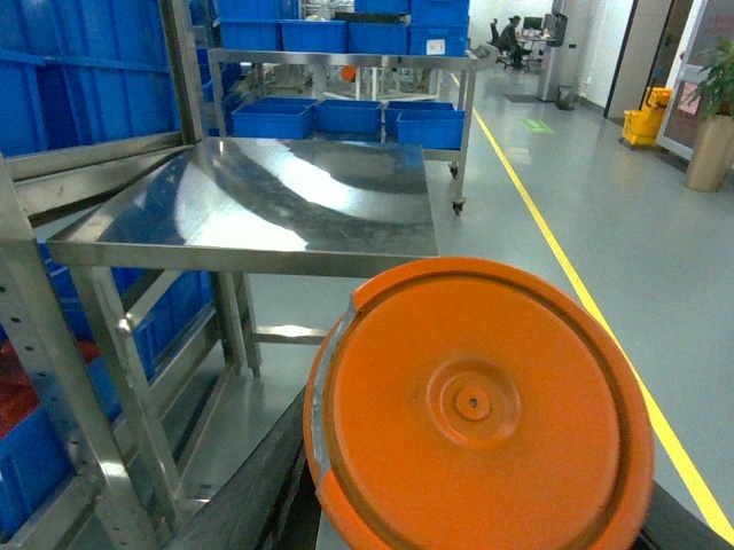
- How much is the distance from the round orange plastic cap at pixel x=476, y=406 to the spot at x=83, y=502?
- Approx. 39 inches
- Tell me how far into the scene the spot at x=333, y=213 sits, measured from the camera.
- Approx. 30 inches
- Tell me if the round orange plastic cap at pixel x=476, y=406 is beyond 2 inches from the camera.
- Yes
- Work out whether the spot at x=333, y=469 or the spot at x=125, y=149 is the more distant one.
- The spot at x=125, y=149
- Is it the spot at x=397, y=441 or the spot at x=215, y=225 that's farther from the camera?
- The spot at x=215, y=225
